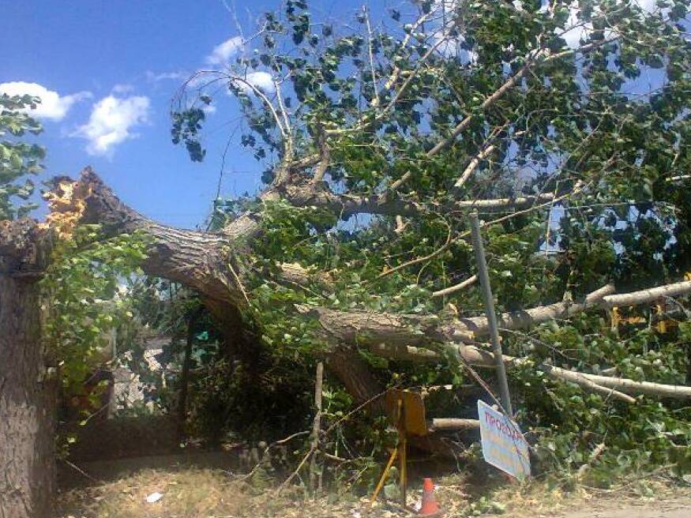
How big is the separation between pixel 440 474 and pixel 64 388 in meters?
3.75

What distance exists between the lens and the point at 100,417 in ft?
28.5

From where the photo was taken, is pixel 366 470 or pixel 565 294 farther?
pixel 565 294

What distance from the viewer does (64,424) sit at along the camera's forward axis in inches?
313

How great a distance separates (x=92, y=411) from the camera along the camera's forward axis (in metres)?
8.20

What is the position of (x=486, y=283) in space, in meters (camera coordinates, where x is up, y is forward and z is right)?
(-0.19, 7.22, 1.14)

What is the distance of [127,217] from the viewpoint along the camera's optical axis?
740cm

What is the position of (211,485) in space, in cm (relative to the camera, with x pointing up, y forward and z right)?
(-201, 788, -119)

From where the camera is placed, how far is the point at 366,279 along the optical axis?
877cm

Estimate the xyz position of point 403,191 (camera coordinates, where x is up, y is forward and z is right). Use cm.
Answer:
(74, 981, 63)

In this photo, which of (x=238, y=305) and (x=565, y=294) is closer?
(x=238, y=305)

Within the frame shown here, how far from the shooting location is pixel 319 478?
7.90 m

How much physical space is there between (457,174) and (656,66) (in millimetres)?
2825

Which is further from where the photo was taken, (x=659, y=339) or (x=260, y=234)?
(x=659, y=339)

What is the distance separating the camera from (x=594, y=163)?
34.2ft

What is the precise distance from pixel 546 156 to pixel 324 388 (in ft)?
13.5

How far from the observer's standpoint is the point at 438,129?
1055 cm

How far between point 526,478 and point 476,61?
5.33 meters

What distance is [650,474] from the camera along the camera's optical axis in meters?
8.26

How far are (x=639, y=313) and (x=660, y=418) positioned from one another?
181 centimetres

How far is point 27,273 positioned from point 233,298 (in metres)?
2.11
